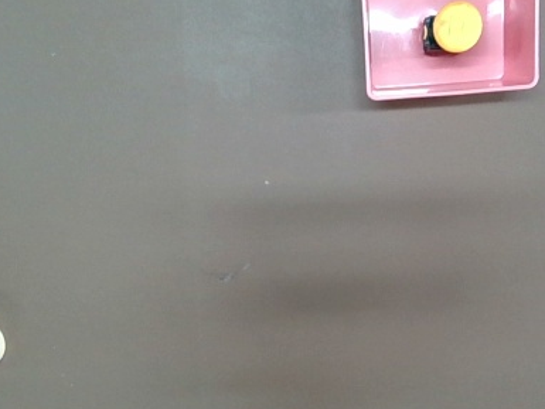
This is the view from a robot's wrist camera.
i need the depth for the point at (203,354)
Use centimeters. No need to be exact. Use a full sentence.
From the lens, the point at (203,354) is about 60cm away.
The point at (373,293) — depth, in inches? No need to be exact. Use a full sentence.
The camera sees the point at (373,293) at a depth of 22in.
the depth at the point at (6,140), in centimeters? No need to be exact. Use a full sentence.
The estimated depth of the point at (6,140) from the camera is 58cm.
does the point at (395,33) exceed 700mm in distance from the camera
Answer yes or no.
no
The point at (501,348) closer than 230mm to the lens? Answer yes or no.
no
